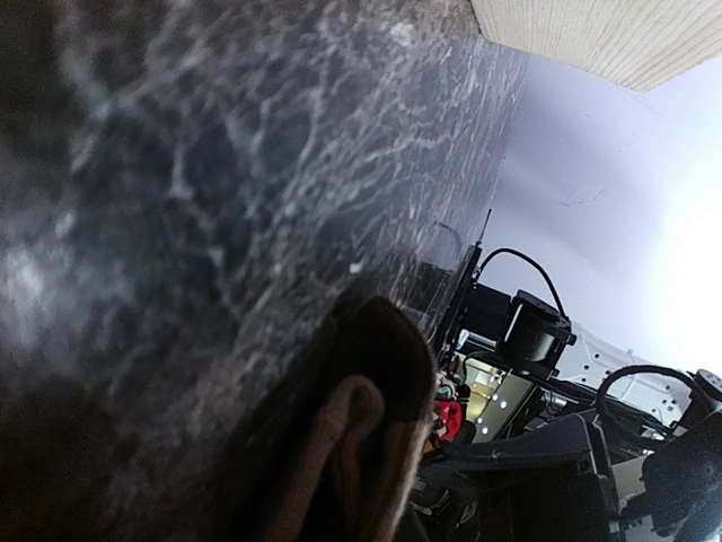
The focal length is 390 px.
**Question:** How far does the camera sit from point (520, 200)?
Options: 1120 millimeters | 586 millimeters | 306 millimeters
**Answer:** 586 millimeters

**Question:** is point (654, 489) more distant from the lens than point (667, 250)
Options: Yes | No
**Answer:** No

**Question:** Depth order question: does point (605, 252) come after point (56, 160) going away from the camera?
Options: No | Yes
**Answer:** Yes

**Question:** How far is point (597, 142) from where the picture was taken?
Options: 488 millimeters | 312 millimeters | 200 millimeters
**Answer:** 488 millimeters

**Question:** What's the camera's distance to point (429, 372)?
Options: 139 millimeters | 71 millimeters
**Answer:** 71 millimeters

